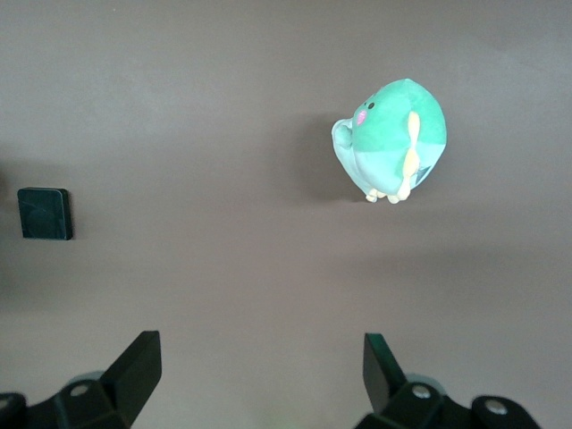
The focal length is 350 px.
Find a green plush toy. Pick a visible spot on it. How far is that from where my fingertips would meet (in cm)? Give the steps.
Where the fingertips would meet: at (265, 341), depth: about 16.4 cm
Green plush toy: at (388, 147), depth: about 36.9 cm
Ahead = object depth - fingertip depth = 36.9 - 16.4 = 20.5 cm
Right of the fingertips: about 11.8 cm
Down from the fingertips: about -13.2 cm
Total distance = sqrt(ahead^2 + right^2 + down^2) = sqrt(20.5^2 + 11.8^2 + (-13.2)^2) = 27.1 cm
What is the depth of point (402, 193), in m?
0.387
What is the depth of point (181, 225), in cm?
56.8
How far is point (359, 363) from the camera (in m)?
0.618
